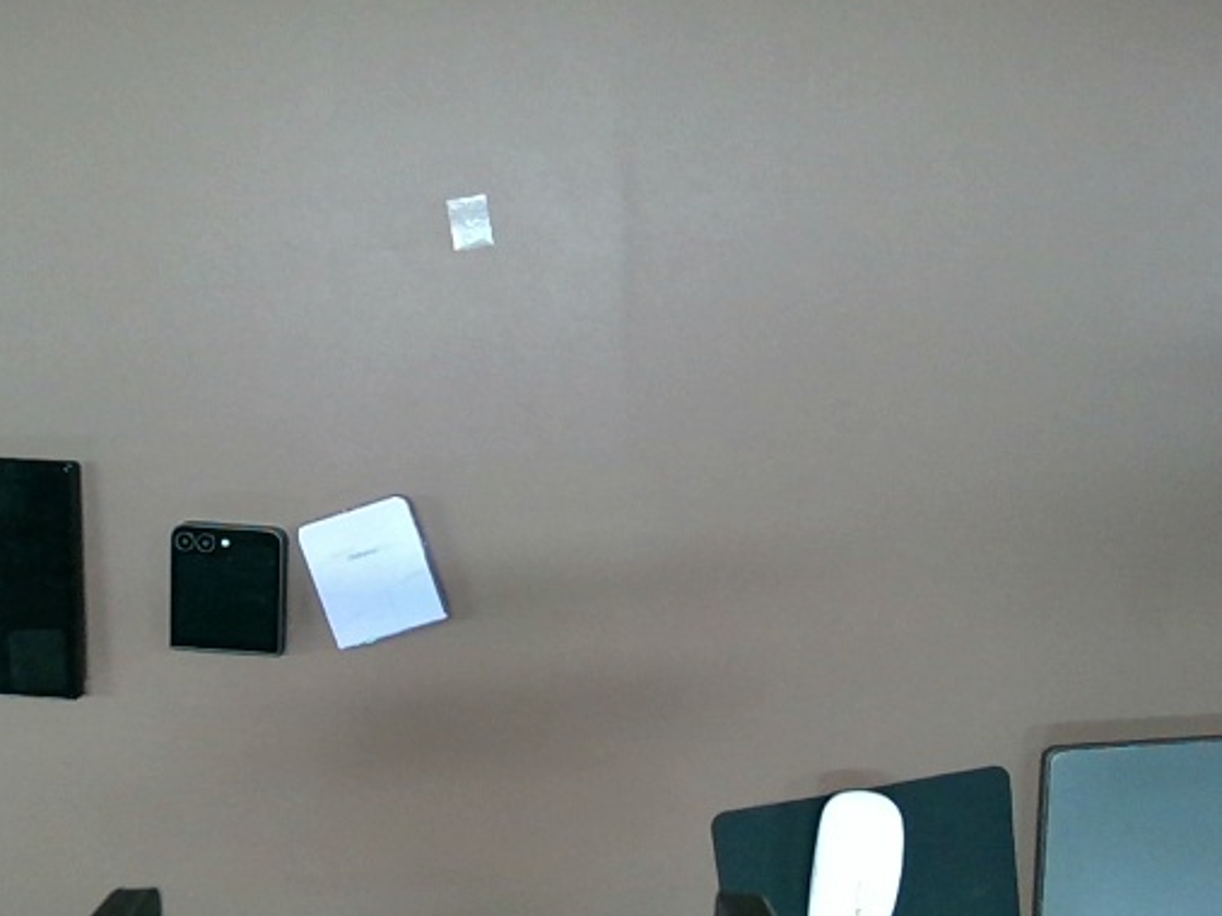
To tow the longer black slab phone at (22,502) toward the nearer side edge of the picture, do you pull it right? No
Suppose the robot picks up the longer black slab phone at (22,502), then the small squarish black phone at (227,567). Which way does its hand move between the picks, left or right? Right
